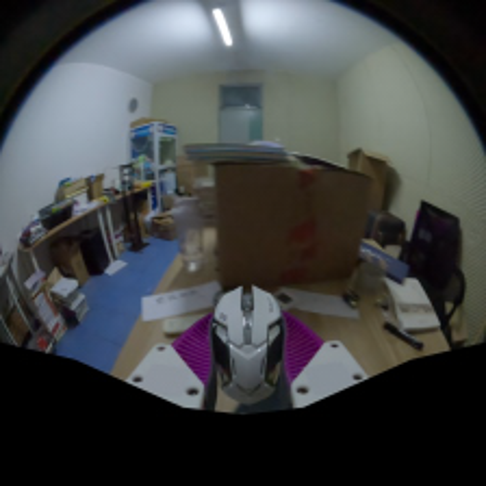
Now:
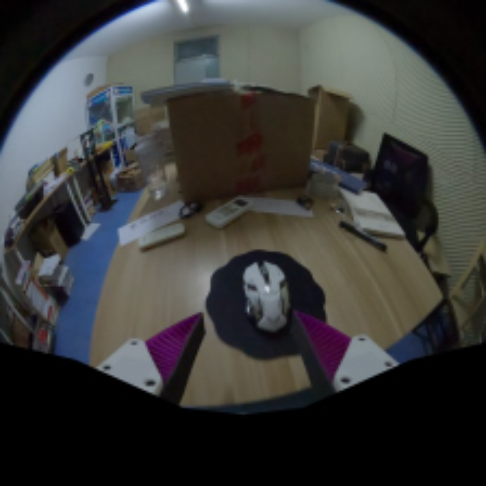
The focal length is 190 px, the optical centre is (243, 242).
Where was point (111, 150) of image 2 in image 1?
[149, 191]
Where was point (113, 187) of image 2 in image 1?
[147, 230]
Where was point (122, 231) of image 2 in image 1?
[147, 301]
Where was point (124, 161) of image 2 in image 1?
[161, 206]
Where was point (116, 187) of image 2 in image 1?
[149, 231]
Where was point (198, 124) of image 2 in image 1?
[247, 202]
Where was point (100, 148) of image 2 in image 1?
[139, 186]
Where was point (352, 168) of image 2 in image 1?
[388, 240]
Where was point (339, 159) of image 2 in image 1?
[376, 231]
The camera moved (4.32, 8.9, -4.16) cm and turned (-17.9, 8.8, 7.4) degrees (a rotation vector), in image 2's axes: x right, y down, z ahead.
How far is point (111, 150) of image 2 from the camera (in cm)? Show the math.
In image 1: (149, 191)
Lens distortion: too large to triangulate
Depth: about 227.5 cm
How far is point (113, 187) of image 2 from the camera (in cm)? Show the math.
In image 1: (147, 230)
Lens distortion: too large to triangulate
Depth: about 236.8 cm
